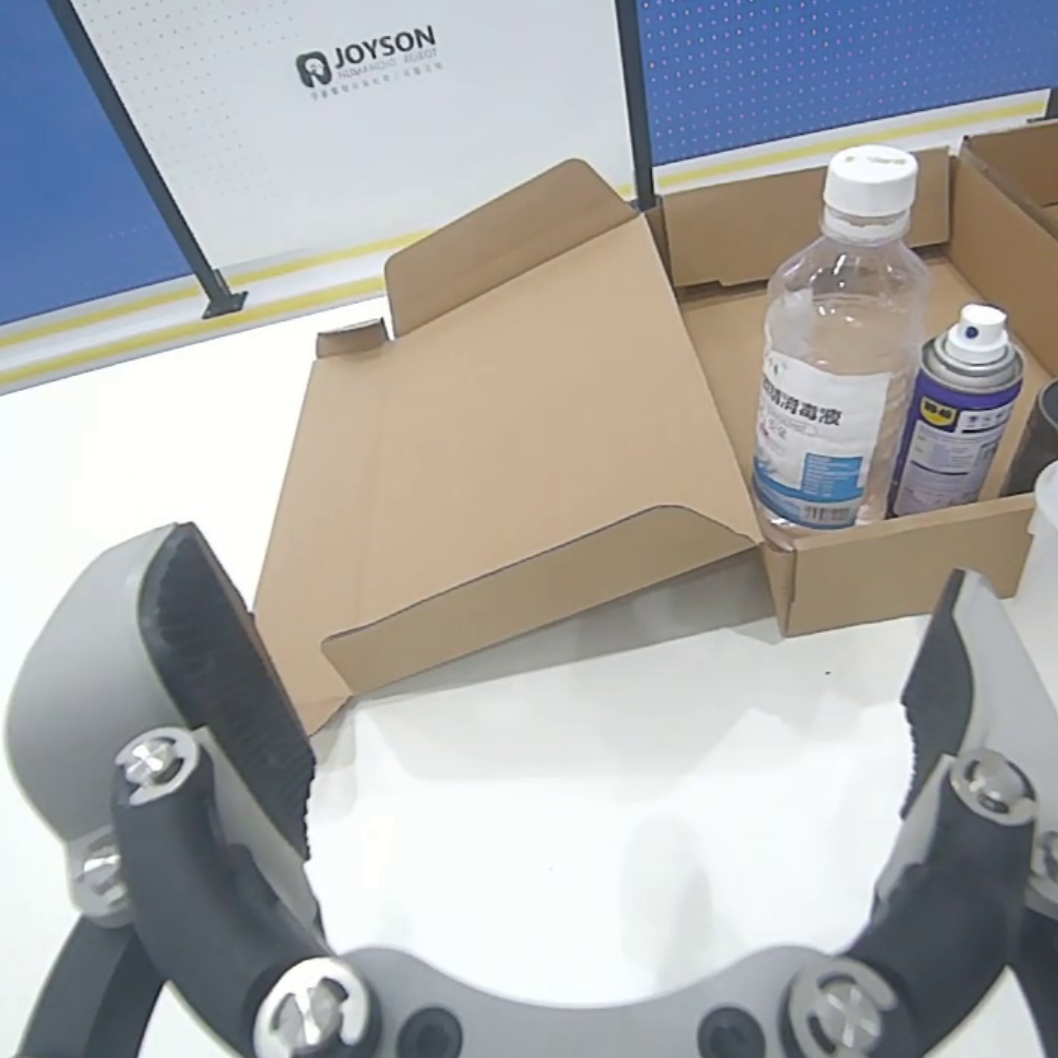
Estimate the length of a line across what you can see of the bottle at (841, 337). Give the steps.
True size ≈ 6.1 cm
Opposite edges: (764, 331), (923, 345)
Size in the image = √((923 - 764)² + (345 - 331)²) = 160 px
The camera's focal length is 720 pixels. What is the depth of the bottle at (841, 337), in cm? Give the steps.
Depth = focal length × true size / size in the image = 720 × 6.1 / 160 = 27.4 cm
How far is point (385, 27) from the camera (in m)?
1.986
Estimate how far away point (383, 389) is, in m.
0.499
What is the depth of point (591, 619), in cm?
36.0
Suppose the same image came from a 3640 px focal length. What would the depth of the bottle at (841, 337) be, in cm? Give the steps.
Depth = focal length × true size / size in the image = 3640 × 6.1 / 160 = 138.8 cm
